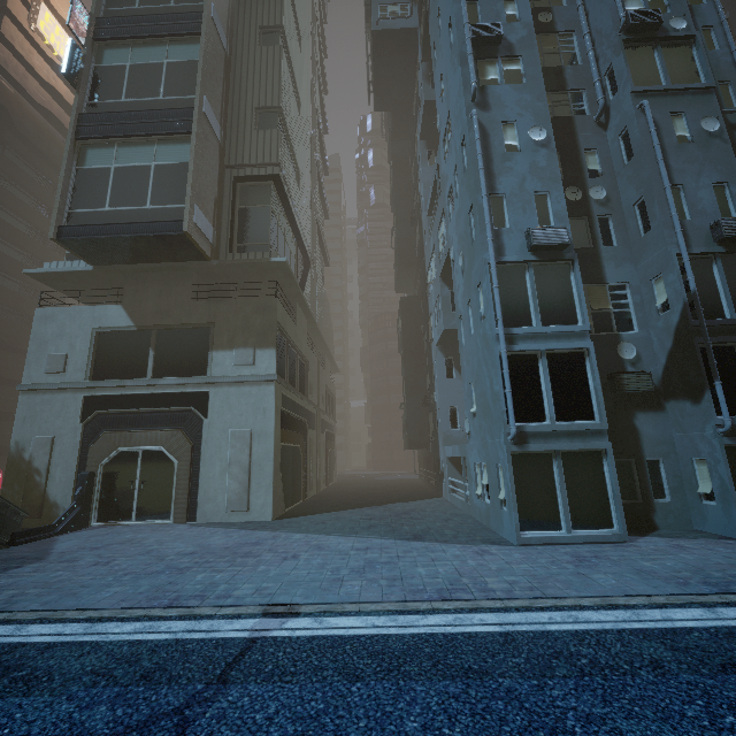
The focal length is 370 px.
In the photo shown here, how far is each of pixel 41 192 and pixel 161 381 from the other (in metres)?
36.5

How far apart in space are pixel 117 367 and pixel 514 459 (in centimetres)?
1775

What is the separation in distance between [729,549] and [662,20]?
18.2 meters

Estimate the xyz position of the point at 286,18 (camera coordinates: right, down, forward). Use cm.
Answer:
(-511, -2198, 2317)

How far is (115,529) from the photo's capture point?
14.7m

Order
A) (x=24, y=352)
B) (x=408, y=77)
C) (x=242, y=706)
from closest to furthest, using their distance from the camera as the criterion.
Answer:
1. (x=242, y=706)
2. (x=408, y=77)
3. (x=24, y=352)

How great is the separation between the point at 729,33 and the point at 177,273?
86.7 feet

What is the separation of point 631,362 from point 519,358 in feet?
15.0

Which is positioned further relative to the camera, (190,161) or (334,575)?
(190,161)

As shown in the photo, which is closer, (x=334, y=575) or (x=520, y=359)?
(x=334, y=575)

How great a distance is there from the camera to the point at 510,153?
42.7 ft

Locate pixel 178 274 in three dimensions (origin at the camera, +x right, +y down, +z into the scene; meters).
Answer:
(-9.44, -4.68, 18.36)

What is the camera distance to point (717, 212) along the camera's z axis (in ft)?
40.1

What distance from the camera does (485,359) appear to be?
40.1 ft

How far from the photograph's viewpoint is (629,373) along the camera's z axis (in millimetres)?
12359

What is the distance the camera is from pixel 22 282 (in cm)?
3547

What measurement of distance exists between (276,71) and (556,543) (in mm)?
26672

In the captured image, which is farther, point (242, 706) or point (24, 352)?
point (24, 352)

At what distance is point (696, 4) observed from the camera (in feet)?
53.9

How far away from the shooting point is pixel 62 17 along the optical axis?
39938 mm

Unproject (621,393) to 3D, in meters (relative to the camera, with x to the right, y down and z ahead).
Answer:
(8.58, 0.88, 12.45)

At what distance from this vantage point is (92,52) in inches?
725

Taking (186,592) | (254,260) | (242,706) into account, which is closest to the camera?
(242,706)
